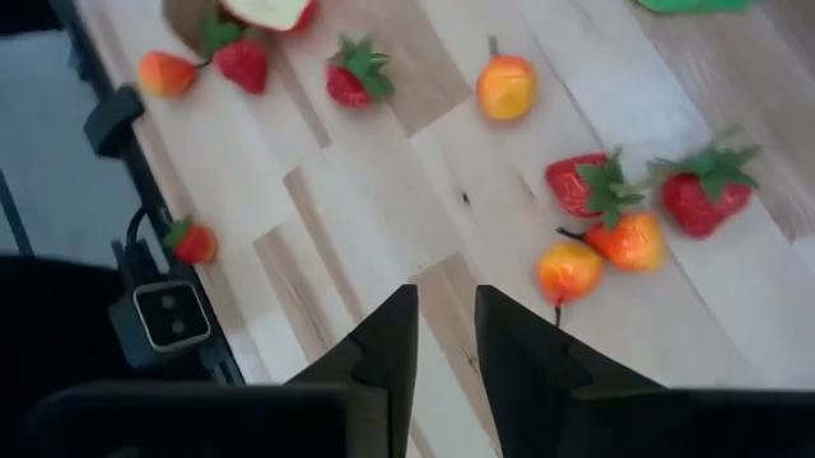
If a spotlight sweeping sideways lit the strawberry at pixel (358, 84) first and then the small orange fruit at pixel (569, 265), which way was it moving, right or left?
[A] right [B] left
[A] right

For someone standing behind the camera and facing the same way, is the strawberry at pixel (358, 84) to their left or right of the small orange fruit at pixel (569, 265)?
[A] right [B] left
[B] left

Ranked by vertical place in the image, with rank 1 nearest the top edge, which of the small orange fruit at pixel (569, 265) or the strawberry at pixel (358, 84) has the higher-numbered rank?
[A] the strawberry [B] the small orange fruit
[B] the small orange fruit

